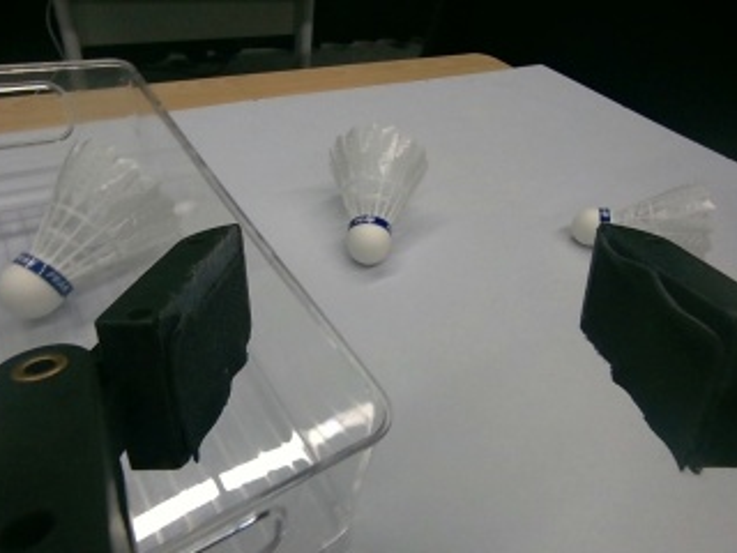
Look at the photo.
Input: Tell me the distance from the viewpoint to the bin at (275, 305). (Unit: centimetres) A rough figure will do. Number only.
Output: 19
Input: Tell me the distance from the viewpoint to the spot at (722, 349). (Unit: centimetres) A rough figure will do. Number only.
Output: 7
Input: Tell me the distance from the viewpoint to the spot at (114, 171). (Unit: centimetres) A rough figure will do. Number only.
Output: 23
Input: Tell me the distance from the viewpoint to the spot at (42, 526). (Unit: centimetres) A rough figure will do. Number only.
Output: 5
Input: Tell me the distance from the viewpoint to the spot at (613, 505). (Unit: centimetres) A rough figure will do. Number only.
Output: 21
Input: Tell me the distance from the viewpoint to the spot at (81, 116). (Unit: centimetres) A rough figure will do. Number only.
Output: 28
